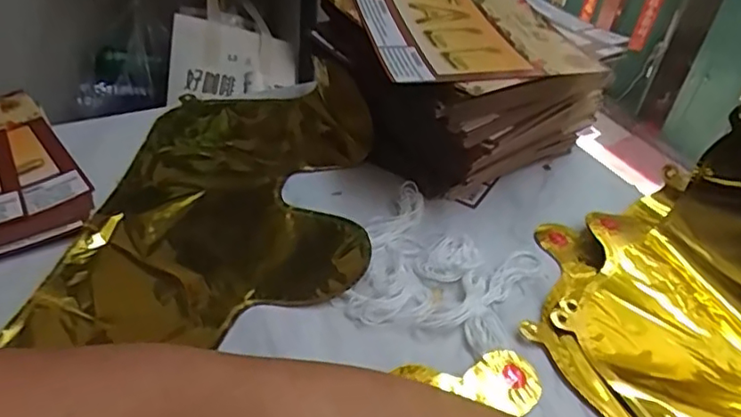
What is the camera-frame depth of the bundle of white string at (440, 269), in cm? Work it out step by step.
Opposite edges: (359, 280), (511, 346)
Physical span across the line of sight ~ 11.4 cm
Apparent span = sqrt((511 - 359)**2 + (346 - 280)**2) = 166 px
Focal length ~ 600 px
Distance from the camera = focal length * physical span / apparent span = 600 * 11.4 / 166 = 41.2 cm
